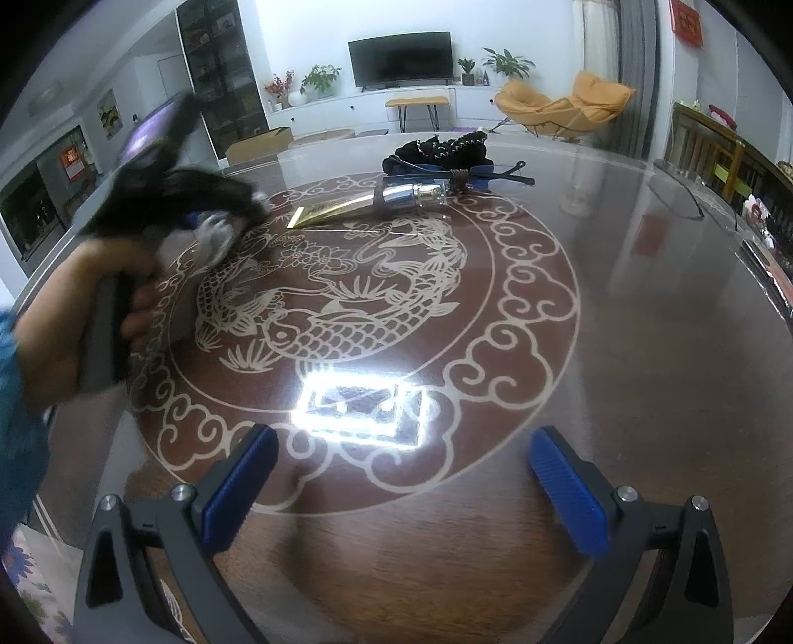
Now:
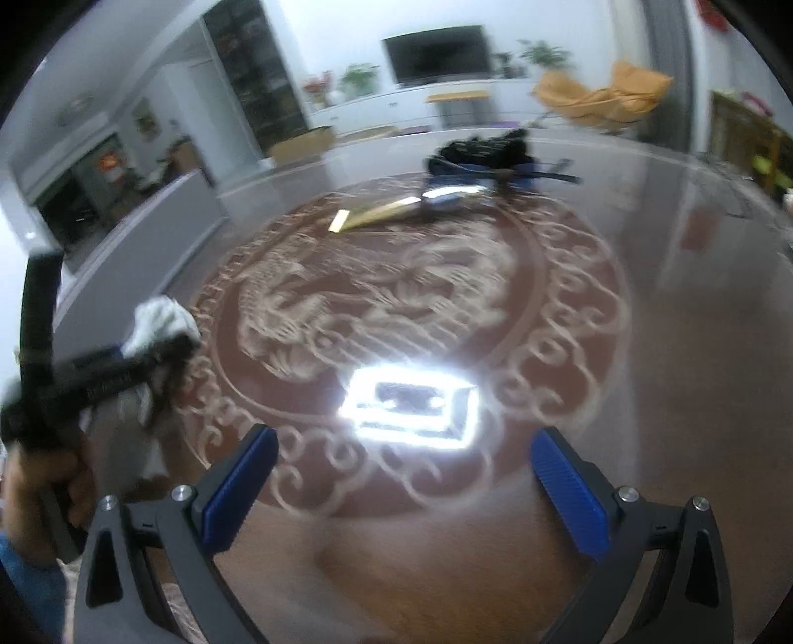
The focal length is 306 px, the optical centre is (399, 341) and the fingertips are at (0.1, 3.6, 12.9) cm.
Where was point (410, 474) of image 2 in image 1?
[372, 463]
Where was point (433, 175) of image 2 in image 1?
[391, 174]
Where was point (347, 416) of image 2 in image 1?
[304, 407]
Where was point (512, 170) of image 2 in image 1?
[468, 171]
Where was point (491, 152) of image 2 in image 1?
[449, 153]
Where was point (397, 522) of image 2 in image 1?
[363, 512]
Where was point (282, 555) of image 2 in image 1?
[247, 550]
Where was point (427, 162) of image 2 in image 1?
[386, 162]
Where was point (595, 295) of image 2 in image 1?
[548, 288]
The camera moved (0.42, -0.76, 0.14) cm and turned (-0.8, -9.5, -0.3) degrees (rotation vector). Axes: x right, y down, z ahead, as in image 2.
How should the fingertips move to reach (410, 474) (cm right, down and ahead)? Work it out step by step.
In image 1: (372, 463)
Lens distortion: too large to triangulate
Depth by eye ≈ 13.1 cm
Right of the camera ≈ 0.5 cm
Down from the camera ≈ 6.1 cm
Offset = (right, down, depth) - fingertips = (0.5, 6.1, 13.1) - (0.1, 3.6, 12.9) = (0.4, 2.5, 0.2) cm
Between the fingers? no
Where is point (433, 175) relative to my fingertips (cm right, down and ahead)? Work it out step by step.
In image 1: (391, 174)
Lens distortion: too large to triangulate
Depth by eye ≈ 26.2 cm
Right of the camera ≈ 3.3 cm
Down from the camera ≈ -16.0 cm
Offset = (right, down, depth) - fingertips = (3.3, -16.0, 26.2) - (0.1, 3.6, 12.9) = (3.2, -19.6, 13.3) cm
Between the fingers? no
